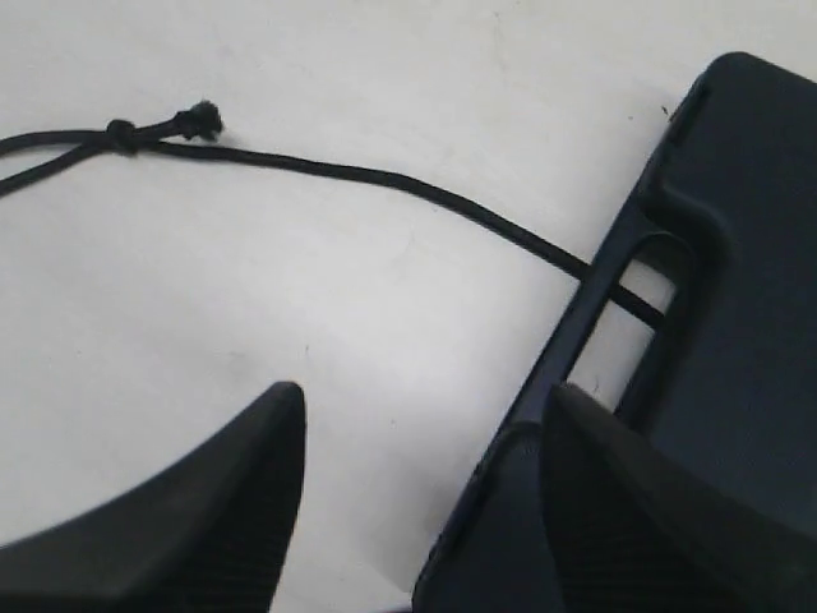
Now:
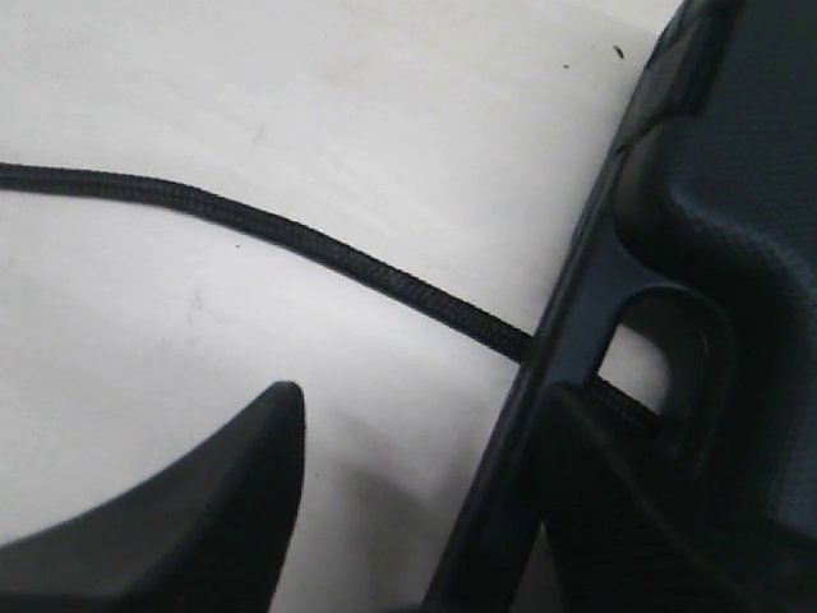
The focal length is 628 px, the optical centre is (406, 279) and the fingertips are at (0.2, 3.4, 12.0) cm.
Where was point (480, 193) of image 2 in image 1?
[569, 187]
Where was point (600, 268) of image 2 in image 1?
[625, 226]
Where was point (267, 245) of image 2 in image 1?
[450, 212]
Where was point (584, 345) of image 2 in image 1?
[611, 269]
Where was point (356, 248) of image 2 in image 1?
[497, 214]
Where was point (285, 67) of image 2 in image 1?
[464, 109]
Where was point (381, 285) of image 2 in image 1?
[510, 235]
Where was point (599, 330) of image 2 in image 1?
[621, 259]
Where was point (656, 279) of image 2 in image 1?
[658, 229]
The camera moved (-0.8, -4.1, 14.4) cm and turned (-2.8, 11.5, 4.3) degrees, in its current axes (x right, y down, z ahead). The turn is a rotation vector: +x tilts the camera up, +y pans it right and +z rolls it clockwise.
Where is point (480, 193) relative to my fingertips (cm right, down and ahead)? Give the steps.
Match in image 1: (569, 187)
Lens distortion: small
Without the rotation = (569, 187) rotated by (2.8, -11.5, -4.3) degrees = (432, 151)
Shift in x = 432 - 480 = -48 px
Pixels from centre = 432 - 406 = 26 px
Depth = (focal length * move right - pixels from centre * move ahead) / shift = (628 * (-0.8) - 26 * 14.4) / (-48) = (-502.4 - 374.4) / (-48) = -876.8 / (-48) = 18.3 cm
Right of the camera = (x - centre x) * depth / focal length = (480 - 406) * 18.3 / 628 = 2.2 cm
Down from the camera = (y - centre y) * depth / focal length = (193 - 279) * 18.3 / 628 = -2.5 cm
From the fingertips = (right, down, depth) - fingertips = (2.2, -2.5, 18.3) - (0.2, 3.4, 12.0) = (2.0, -5.9, 6.3) cm
Between the fingers? no
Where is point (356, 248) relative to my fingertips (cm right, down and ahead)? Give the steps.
Match in image 1: (497, 214)
Lens distortion: small
Without the rotation = (497, 214) rotated by (2.8, -11.5, -4.3) degrees = (364, 181)
Shift in y = 181 - 248 = -67 px
Pixels from centre = 181 - 279 = -98 px
Depth = (focal length * move down - pixels from centre * move ahead) / shift = (628 * (-4.1) - (-98) * 14.4) / (-67) = (-2574.8 - (-1411.2)) / (-67) = -1163.6 / (-67) = 17.4 cm
Right of the camera = (x - centre x) * depth / focal length = (356 - 406) * 17.4 / 628 = -1.4 cm
Down from the camera = (y - centre y) * depth / focal length = (248 - 279) * 17.4 / 628 = -0.9 cm
From the fingertips = (right, down, depth) - fingertips = (-1.4, -0.9, 17.4) - (0.2, 3.4, 12.0) = (-1.6, -4.3, 5.4) cm
Between the fingers? no
